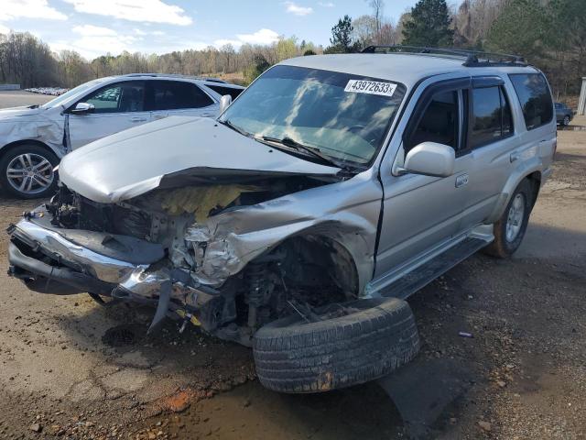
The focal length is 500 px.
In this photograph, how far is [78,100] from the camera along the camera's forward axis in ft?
23.9

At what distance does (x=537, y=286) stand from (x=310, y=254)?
2.90m

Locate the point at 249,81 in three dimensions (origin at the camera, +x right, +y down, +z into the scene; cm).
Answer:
(-299, -954, 3416)

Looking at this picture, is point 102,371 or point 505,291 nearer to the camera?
point 102,371

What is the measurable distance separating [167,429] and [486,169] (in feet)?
11.0

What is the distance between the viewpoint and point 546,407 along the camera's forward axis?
3107 mm

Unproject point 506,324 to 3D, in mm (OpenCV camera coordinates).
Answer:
(1775, 863, 4125)

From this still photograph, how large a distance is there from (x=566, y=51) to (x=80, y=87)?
48.2m

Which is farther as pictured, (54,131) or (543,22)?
(543,22)

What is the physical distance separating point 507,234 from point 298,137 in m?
3.18

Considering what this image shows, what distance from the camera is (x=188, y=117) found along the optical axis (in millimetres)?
4301

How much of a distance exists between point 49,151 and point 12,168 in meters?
0.53

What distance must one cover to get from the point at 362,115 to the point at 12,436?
287 cm

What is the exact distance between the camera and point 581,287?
4.96 meters

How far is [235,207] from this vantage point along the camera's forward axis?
8.92 feet

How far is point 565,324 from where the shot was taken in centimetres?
418

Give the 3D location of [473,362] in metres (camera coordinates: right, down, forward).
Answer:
(1.29, 1.01, 3.54)

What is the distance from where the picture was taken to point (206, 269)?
106 inches

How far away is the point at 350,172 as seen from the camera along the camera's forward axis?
319 cm

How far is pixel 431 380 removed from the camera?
3307 mm

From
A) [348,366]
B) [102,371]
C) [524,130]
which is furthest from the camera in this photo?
[524,130]

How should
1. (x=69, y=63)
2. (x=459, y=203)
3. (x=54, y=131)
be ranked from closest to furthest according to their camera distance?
1. (x=459, y=203)
2. (x=54, y=131)
3. (x=69, y=63)

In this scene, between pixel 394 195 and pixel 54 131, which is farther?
pixel 54 131
